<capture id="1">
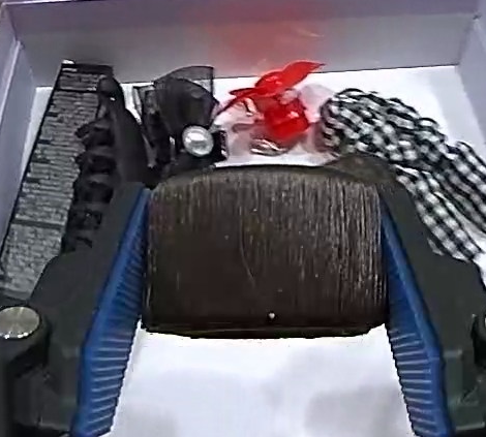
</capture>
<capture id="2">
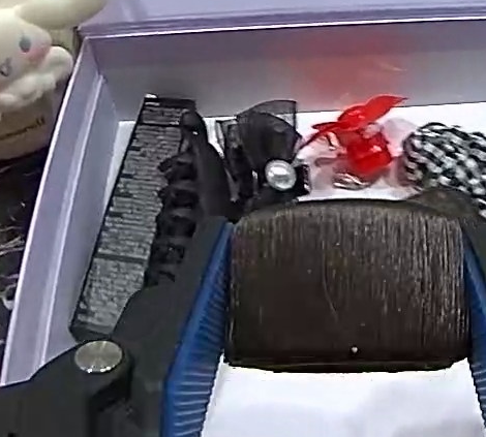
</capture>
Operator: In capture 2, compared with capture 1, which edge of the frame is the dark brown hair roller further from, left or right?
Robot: left
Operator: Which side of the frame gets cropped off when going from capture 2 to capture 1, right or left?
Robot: left
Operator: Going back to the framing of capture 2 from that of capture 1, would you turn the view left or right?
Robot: left
